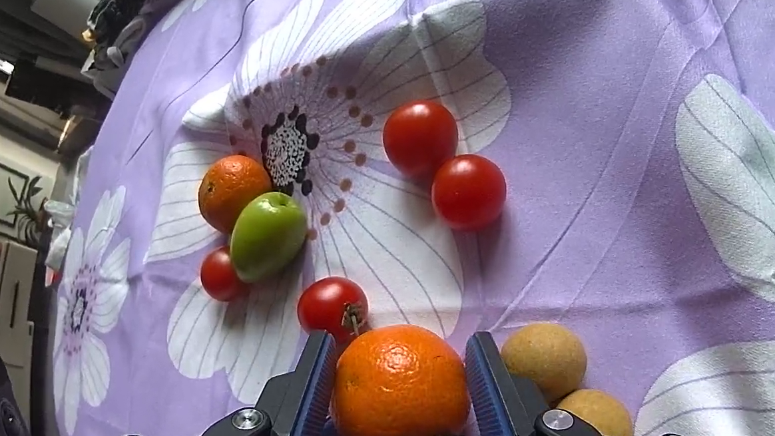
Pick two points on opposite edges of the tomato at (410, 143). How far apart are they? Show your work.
Actual span: about 3.1 cm
Edges: (390, 161), (448, 111)
Span in pixels = sqrt((448 - 390)^2 + (161 - 111)^2) = 77 px
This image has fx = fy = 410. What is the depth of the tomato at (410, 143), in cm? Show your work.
Depth = focal length * actual span / span in pixels = 410 * 3.1 / 77 = 16.5 cm
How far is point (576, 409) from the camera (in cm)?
10.0
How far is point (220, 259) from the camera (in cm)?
19.5
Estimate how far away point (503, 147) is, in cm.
15.8
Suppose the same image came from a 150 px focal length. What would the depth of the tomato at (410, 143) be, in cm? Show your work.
Depth = focal length * actual span / span in pixels = 150 * 3.1 / 77 = 6.0 cm
